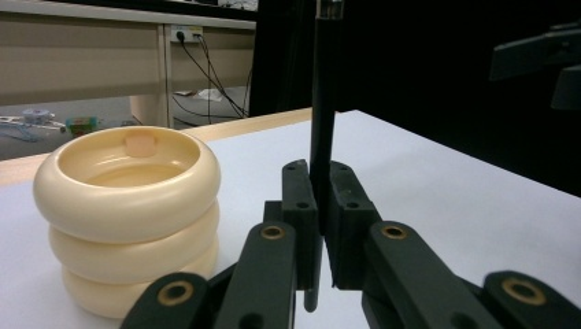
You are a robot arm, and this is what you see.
From the camera, how far is the spot at [92, 244], in centimeters? Format: JSON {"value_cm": 15.8}
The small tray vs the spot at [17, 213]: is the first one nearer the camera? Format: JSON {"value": null}
need distance the spot at [71, 193] to the spot at [458, 183]
Use centimeters. Format: JSON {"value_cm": 44.5}
Tell me the distance between the camera and the thin black stick. Use centimeters. Format: JSON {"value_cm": 8.7}
